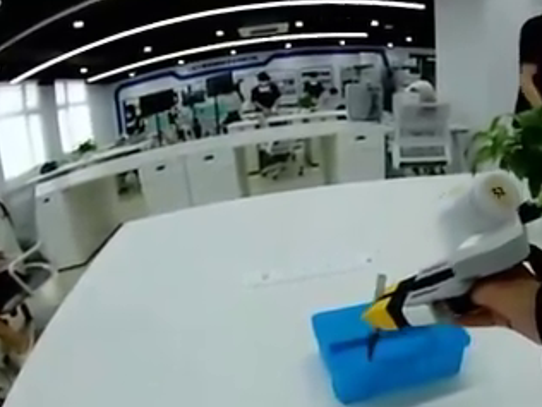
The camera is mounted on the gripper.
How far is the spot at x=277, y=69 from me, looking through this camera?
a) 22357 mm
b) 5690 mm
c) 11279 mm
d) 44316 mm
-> b
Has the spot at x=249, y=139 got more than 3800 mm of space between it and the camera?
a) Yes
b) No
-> b
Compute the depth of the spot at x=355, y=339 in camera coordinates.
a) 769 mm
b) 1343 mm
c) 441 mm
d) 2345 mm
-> c
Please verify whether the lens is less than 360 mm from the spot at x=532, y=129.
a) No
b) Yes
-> a
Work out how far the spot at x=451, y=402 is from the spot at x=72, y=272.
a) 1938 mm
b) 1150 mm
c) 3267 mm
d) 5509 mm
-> c
